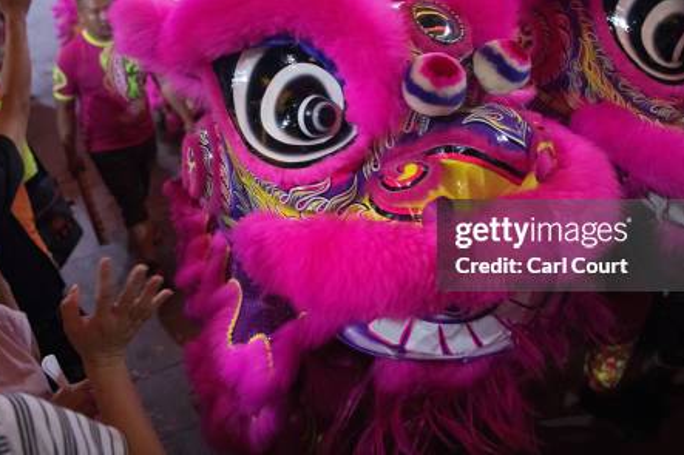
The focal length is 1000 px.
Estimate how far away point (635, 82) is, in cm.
231.4
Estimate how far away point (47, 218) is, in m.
2.667
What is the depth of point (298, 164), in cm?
193.0
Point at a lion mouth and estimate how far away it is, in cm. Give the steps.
Position in the image: (434, 337)
Edges: (342, 340), (511, 332)
Apparent size = sqrt((511 - 342)**2 + (340 - 332)**2) = 169 px
Physical size ~ 31.7 cm
Distance from the camera = focal length * physical size / apparent size = 1000 * 31.7 / 169 = 187.6 cm
